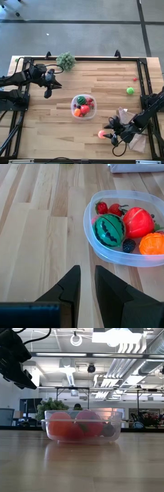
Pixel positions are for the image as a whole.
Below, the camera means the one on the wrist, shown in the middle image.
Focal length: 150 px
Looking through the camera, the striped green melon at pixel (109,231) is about 0.234 meters away.
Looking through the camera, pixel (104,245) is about 0.255 meters away.
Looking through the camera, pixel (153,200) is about 0.383 meters away.
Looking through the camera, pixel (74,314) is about 0.063 meters away.
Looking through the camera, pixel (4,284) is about 0.235 meters away.
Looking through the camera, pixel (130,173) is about 0.461 meters away.
